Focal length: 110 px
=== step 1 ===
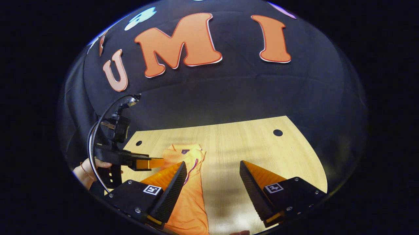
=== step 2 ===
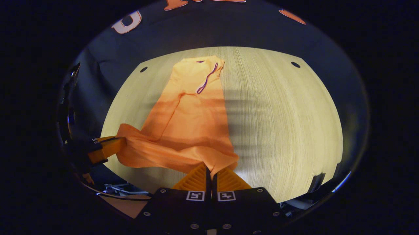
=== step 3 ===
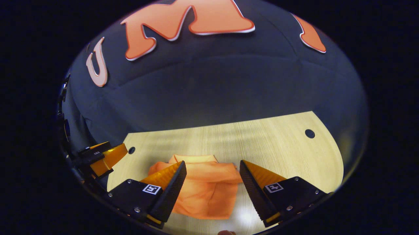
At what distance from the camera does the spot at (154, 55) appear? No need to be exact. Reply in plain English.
From the lens, the spot at (154, 55) is about 226 mm away.
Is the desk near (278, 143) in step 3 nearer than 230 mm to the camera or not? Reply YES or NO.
NO
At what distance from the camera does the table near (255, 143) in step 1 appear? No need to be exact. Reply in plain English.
The table near (255, 143) in step 1 sits 420 mm from the camera.
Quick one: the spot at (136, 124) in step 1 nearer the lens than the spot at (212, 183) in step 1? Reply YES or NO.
NO
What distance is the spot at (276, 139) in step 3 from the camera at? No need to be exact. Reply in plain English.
The camera's distance to the spot at (276, 139) in step 3 comes out to 325 mm.
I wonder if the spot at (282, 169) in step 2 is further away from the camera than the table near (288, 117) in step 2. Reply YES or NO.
NO
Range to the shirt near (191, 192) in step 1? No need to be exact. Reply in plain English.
The shirt near (191, 192) in step 1 appears at a camera distance of 273 mm.
